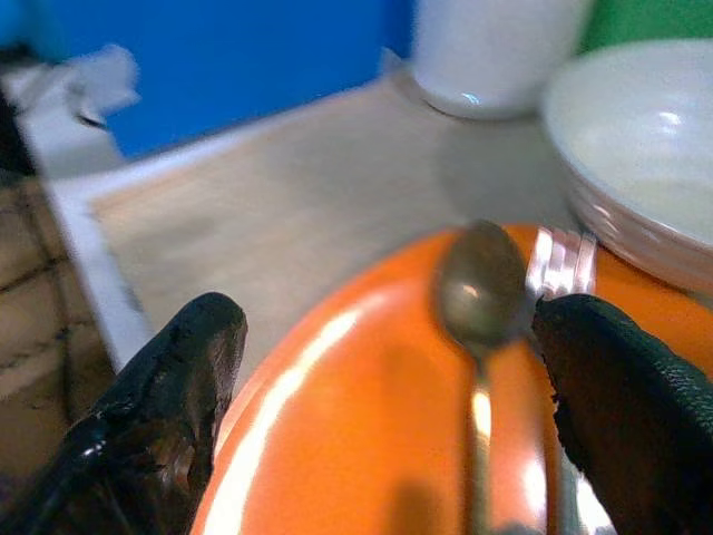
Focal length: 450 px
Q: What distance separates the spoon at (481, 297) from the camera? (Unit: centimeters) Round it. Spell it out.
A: Eighteen centimetres.
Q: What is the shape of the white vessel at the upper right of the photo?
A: It is a round, open bowl shape.
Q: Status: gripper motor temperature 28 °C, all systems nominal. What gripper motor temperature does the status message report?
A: The status message reports a gripper motor temperature of 28 °C.
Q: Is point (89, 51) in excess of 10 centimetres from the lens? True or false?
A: True.
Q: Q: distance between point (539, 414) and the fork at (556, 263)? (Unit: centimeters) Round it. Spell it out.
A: Six centimetres.
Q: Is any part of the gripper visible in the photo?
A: Yes, two dark gripper fingers are visible at the lower left and lower right.
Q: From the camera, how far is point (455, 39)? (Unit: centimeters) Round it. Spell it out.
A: Twenty-six centimetres.
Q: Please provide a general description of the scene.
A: An orange plate holding a spoon and a fork rests on a light-coloured surface, between the two dark fingers of a gripper. A white bowl and a white cylindrical object stand beyond the plate, with blue and green areas in the background.
